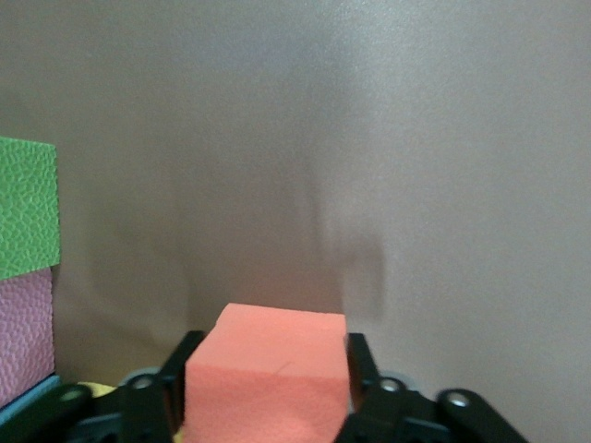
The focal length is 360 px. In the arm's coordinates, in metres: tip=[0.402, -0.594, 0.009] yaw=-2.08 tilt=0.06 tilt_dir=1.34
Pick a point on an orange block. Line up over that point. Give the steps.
Orange block: pixel (268, 377)
Spot straight below the gripper: (275, 360)
Gap right in the picture ~ 0.003 m
Gap up in the picture ~ 0.015 m, ignoring height (the point only appears below the landing spot because of the viewpoint)
Picture right, in the arm's axes = (cos(yaw), sin(yaw)) = (cos(-2.08), sin(-2.08)) = (-0.487, -0.873)
Picture up, in the arm's axes = (-sin(yaw), cos(yaw)) = (0.873, -0.487)
Move = gap right * picture right + gap up * picture up = 0.003 * (-0.487, -0.873) + 0.015 * (0.873, -0.487) = (0.012, -0.010) m
New position = tip + move = (0.402, -0.594) + (0.012, -0.010) = (0.414, -0.604) m
Length of the move = sqrt(0.012**2 + (-0.010)**2) = 0.016 m
Already lined up (within 0.02 m)? 0.016 < 0.02, so yes
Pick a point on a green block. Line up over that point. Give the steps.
Green block: pixel (30, 217)
Spot straight below the gripper: (275, 360)
Gap right in the picture ~ -0.113 m
Gap up in the picture ~ 0.067 m
Picture right, in the arm's axes = (cos(yaw), sin(yaw)) = (cos(-2.08), sin(-2.08)) = (-0.487, -0.873)
Picture up, in the arm's axes = (-sin(yaw), cos(yaw)) = (0.873, -0.487)
Move = gap right * picture right + gap up * picture up = -0.113 * (-0.487, -0.873) + 0.067 * (0.873, -0.487) = (0.114, 0.066) m
New position = tip + move = (0.402, -0.594) + (0.114, 0.066) = (0.516, -0.528) m
Length of the move = sqrt(0.114**2 + 0.066**2) = 0.132 m
Already lined up (within 0.02 m)? 0.132 >= 0.02, so no
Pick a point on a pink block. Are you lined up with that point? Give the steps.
Pink block: pixel (25, 294)
Spot straight below the gripper: (275, 360)
Gap right in the picture ~ -0.122 m
Gap up in the picture ~ 0.029 m
Picture right, in the arm's axes = (cos(yaw), sin(yaw)) = (cos(-2.08), sin(-2.08)) = (-0.487, -0.873)
Picture up, in the arm's axes = (-sin(yaw), cos(yaw)) = (0.873, -0.487)
Move = gap right * picture right + gap up * picture up = -0.122 * (-0.487, -0.873) + 0.029 * (0.873, -0.487) = (0.085, 0.092) m
New position = tip + move = (0.402, -0.594) + (0.085, 0.092) = (0.487, -0.502) m
Length of the move = sqrt(0.085**2 + 0.092**2) = 0.125 m
Lined up (within 0.02 m)? 0.125 >= 0.02, so no
